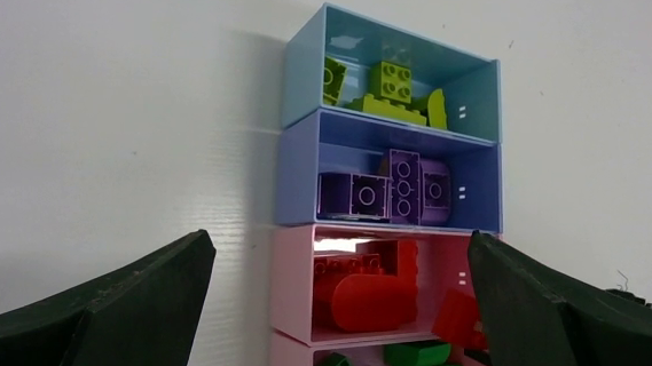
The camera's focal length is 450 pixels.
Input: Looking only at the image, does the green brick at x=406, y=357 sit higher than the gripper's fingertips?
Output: No.
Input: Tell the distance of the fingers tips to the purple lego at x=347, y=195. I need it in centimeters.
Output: My estimate: 18 centimeters.
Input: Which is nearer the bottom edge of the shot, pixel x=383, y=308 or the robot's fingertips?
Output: Pixel x=383, y=308 is nearer the bottom of the shot than the robot's fingertips.
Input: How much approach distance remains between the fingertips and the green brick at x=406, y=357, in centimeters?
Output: Approx. 4 centimeters.
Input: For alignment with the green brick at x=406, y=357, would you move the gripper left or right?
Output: Right, judging by the image.
